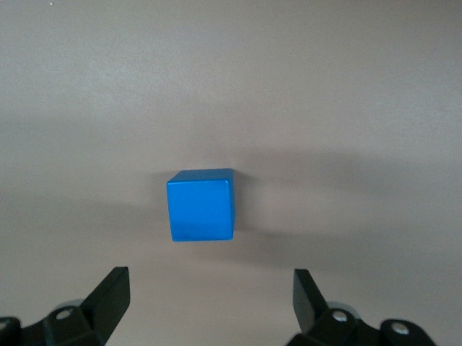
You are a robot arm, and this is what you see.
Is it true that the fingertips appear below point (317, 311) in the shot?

no

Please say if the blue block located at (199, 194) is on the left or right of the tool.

left

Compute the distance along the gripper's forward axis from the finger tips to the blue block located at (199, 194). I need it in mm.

54 millimetres

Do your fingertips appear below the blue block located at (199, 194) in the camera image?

yes

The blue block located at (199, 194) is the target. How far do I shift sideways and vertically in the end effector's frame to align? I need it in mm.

left 14 millimetres, up 38 millimetres

